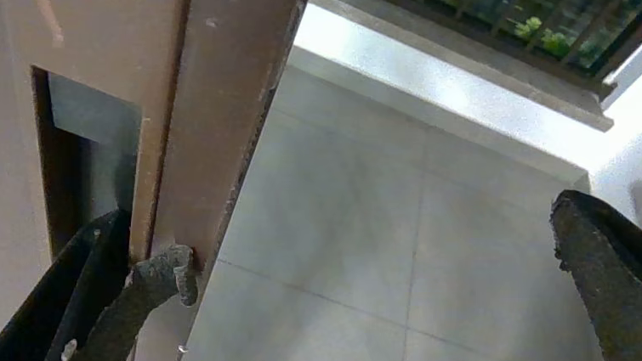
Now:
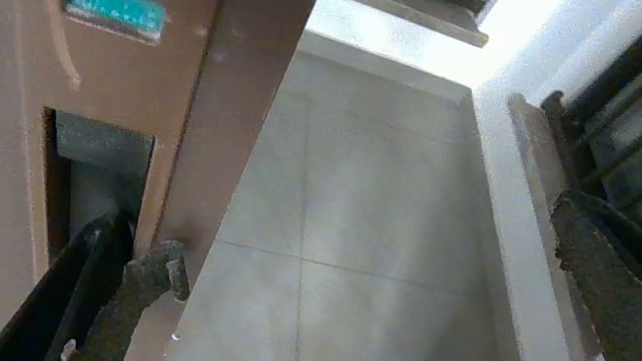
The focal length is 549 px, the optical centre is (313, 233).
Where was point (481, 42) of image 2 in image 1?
[605, 127]
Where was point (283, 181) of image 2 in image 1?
[395, 247]
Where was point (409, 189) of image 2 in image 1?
[519, 268]
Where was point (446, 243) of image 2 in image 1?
[555, 328]
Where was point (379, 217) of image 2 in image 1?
[487, 293]
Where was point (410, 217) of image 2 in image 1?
[518, 297]
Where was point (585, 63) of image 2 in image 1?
out of view
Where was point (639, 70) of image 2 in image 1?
out of view
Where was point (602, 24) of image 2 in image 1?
out of view
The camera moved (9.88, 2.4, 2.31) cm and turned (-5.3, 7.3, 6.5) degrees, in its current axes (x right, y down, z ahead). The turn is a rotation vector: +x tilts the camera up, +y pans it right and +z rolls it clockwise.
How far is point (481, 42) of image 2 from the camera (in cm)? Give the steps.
Match in image 1: (605, 127)
Lens distortion: small
Corrected for the turn = (605, 127) rotated by (5.3, -7.3, -6.5) degrees = (511, 53)
Parallax in x = 511 - 481 = 30 px
Pixels from centre = 511 - 313 = 198 px
Depth = (focal length * move right - pixels from centre * move ahead) / parallax = (549 * 9.88 - 198 * 2.31) / 30 = (5424.12 - 457.38) / 30 = 4966.74 / 30 = 165.6 cm
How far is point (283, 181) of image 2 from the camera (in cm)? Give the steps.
Match in image 1: (395, 247)
Lens distortion: small
Corrected for the turn = (395, 247) rotated by (5.3, -7.3, -6.5) degrees = (323, 191)
Parallax in x = 323 - 283 = 40 px
Pixels from centre = 323 - 313 = 10 px
Depth = (focal length * move right - pixels from centre * move ahead) / parallax = (549 * 9.88 - 10 * 2.31) / 40 = (5424.12 - 23.1) / 40 = 5401.02 / 40 = 135.0 cm
